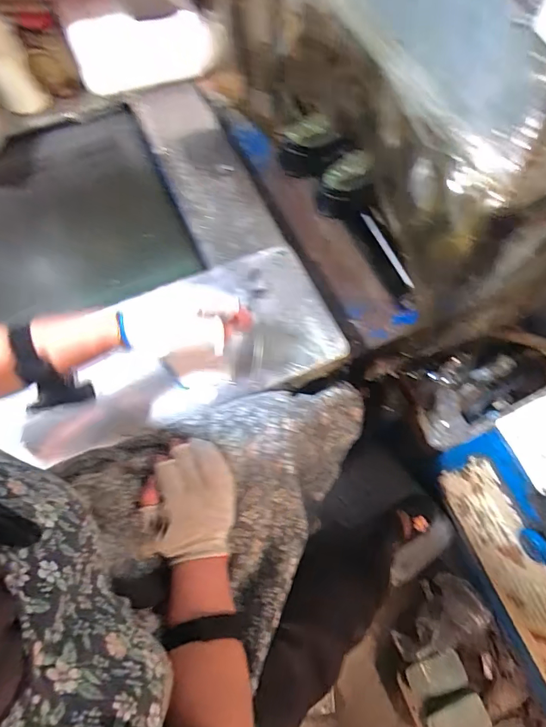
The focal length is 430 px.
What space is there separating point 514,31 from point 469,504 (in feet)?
2.716

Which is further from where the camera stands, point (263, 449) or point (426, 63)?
point (263, 449)

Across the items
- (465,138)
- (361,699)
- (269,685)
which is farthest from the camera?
(361,699)

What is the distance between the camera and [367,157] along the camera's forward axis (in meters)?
0.773

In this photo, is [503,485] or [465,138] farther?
[503,485]

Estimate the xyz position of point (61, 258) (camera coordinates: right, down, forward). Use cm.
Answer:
(-43.7, -21.8, 94.8)

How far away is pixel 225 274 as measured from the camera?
2.264 ft

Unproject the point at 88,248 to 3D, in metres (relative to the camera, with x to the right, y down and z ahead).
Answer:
(-0.381, -0.240, 0.943)

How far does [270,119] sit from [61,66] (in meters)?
0.398

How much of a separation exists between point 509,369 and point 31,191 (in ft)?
3.589

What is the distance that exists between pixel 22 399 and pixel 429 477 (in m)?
0.909

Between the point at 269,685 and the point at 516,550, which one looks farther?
the point at 516,550

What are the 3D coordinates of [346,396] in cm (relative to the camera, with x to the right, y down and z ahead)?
(12.3, 5.5, 69.5)

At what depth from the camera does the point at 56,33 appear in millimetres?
823

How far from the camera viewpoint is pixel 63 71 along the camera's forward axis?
86.7 cm

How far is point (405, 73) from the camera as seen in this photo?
44.2 cm

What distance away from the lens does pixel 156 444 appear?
0.560 m

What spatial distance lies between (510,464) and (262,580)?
0.459 metres

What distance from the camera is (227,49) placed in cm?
87.8

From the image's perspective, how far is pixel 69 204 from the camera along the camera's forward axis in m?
0.912

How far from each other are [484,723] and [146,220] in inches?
54.34

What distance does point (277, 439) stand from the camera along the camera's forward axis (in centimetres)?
54.5

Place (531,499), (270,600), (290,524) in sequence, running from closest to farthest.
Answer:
(270,600)
(290,524)
(531,499)
